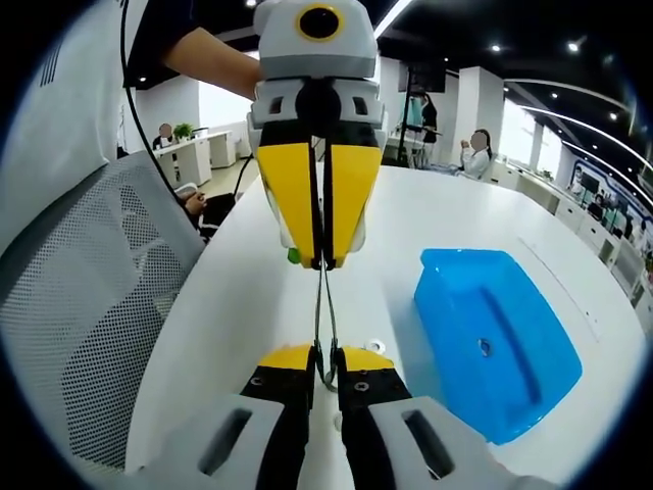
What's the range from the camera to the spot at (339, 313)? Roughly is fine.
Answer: Roughly 19 cm.
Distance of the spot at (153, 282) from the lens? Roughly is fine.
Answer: Looks like 18 cm.
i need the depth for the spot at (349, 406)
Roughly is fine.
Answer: Roughly 6 cm.
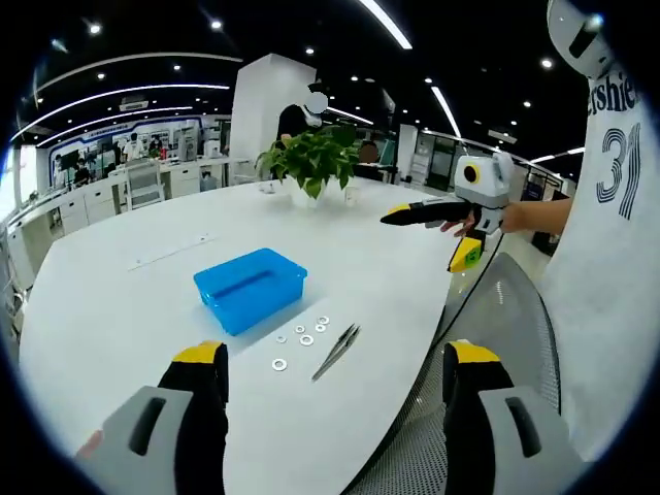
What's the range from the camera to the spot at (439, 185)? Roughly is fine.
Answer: Roughly 471 cm.
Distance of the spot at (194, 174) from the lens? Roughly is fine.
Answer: Looks like 218 cm.
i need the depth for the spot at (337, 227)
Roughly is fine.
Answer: Roughly 72 cm.
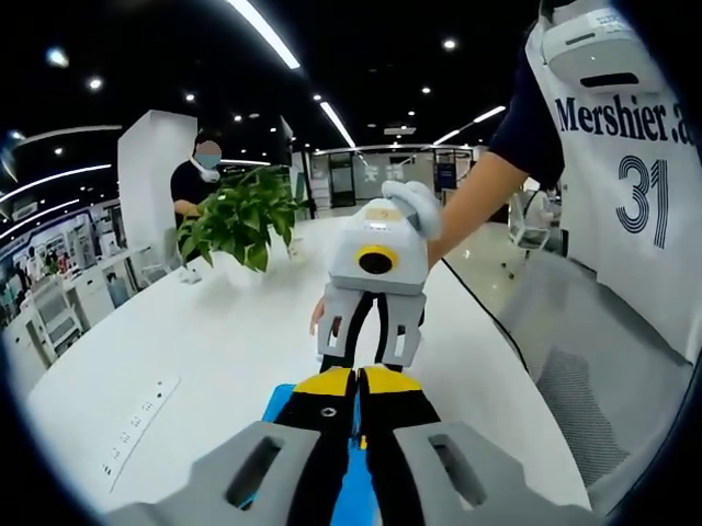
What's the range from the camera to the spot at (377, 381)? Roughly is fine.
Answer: Roughly 9 cm.
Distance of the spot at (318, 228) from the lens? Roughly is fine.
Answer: Looks like 141 cm.
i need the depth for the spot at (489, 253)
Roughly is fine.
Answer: Roughly 274 cm.
